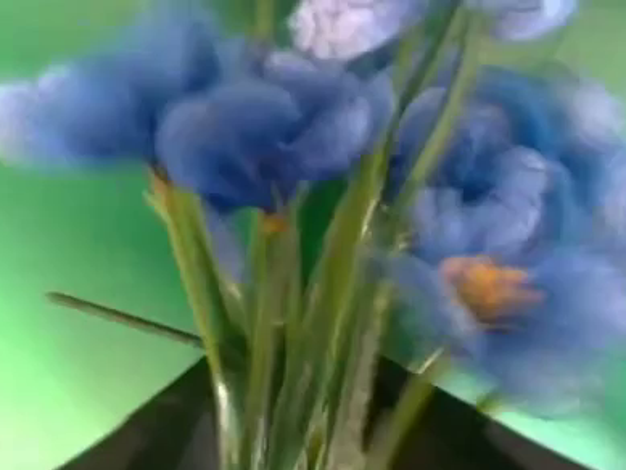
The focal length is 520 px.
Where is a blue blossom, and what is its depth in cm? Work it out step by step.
Position in the image: (74, 118)
Opposite edges: (81, 58), (125, 158)
Size in the image = √((125 - 81)² + (158 - 58)²) = 109 px
True size ≈ 2.0 cm
Depth = focal length · true size / size in the image = 520 · 2.0 / 109 = 9.5 cm
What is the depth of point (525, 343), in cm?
9.0
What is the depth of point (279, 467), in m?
0.089
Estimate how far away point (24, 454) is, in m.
0.136
